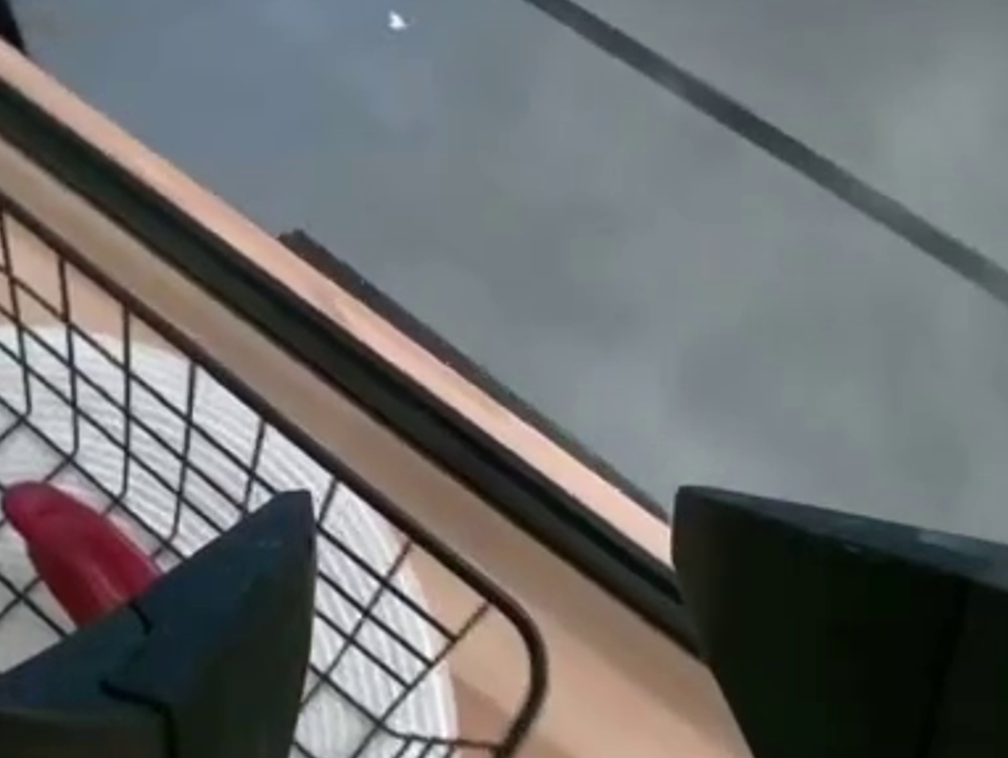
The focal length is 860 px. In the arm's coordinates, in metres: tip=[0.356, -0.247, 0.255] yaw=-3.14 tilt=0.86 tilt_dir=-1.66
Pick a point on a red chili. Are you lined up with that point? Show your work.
Red chili: at (96, 571)
Going straight down, the gripper lands at: (378, 735)
Offset right in the image: about -0.109 m
Offset up in the image: about 0.051 m
Image right, in the arm's axes = (cos(yaw), sin(yaw)) = (cos(-3.14), sin(-3.14)) = (-1.000, -0.002)
Image up, in the arm's axes = (-sin(yaw), cos(yaw)) = (0.002, -1.000)
Move = offset right * image right + offset up * image up = -0.109 * (-1.000, -0.002) + 0.051 * (0.002, -1.000) = (0.109, -0.051) m
Target = tip + move = (0.356, -0.247) + (0.109, -0.051) = (0.465, -0.298) m
Length of the move = sqrt(0.109^2 + (-0.051)^2) = 0.120 m
Lined up (within 0.02 m)? 0.120 >= 0.02, so no
